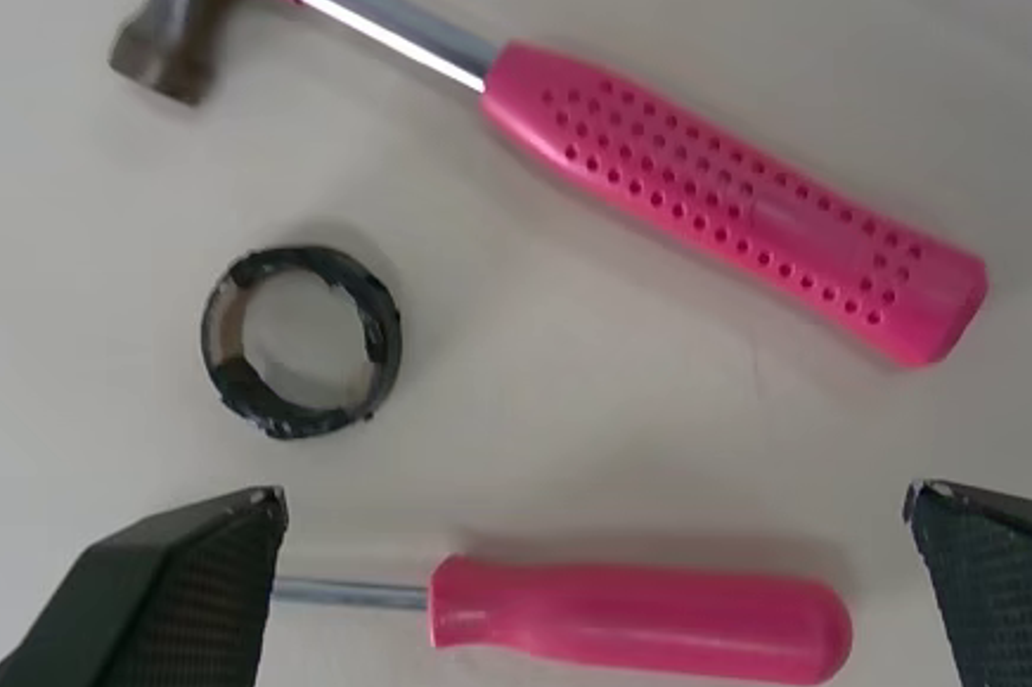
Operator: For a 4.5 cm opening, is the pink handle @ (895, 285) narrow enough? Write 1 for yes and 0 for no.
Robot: 1
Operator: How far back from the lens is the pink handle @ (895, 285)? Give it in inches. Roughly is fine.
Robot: 7 in
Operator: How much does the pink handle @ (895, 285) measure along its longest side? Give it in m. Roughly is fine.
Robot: 0.10 m
